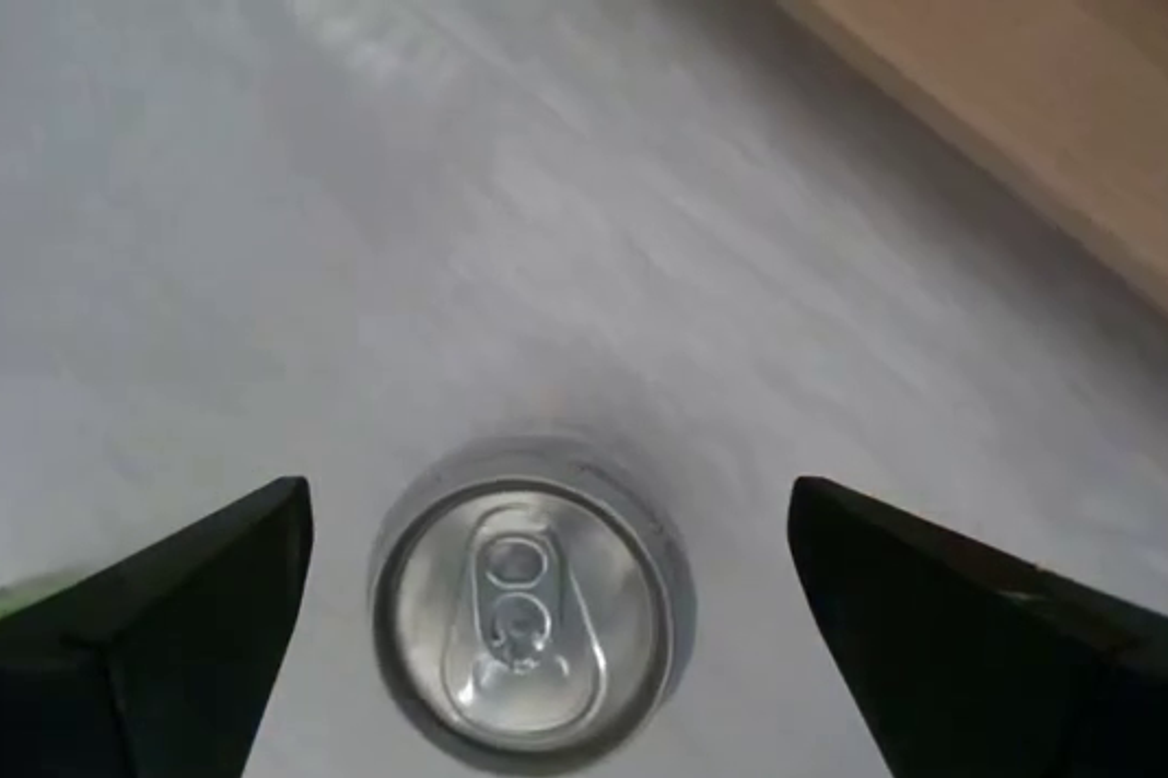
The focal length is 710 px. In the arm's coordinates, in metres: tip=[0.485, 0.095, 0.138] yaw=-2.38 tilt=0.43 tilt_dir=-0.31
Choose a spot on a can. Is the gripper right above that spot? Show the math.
Can: at (532, 604)
Where the gripper would land: (578, 499)
Offset right in the image ≈ -0.008 m
Offset up in the image ≈ -0.019 m
Image right, in the arm's axes = (cos(yaw), sin(yaw)) = (cos(-2.38), sin(-2.38)) = (-0.724, -0.690)
Image up, in the arm's axes = (-sin(yaw), cos(yaw)) = (0.690, -0.724)
Move = offset right × image right + offset up × image up = -0.008 × (-0.724, -0.690) + (-0.019) × (0.690, -0.724) = (-0.007, 0.019) m
New position = tip + move = (0.485, 0.095) + (-0.007, 0.019) = (0.478, 0.114) m
Length of the move = √((-0.007)² + 0.019²) = 0.02025 m
Lined up (within 0.02 m)? 0.02025 ≥ 0.02, so no
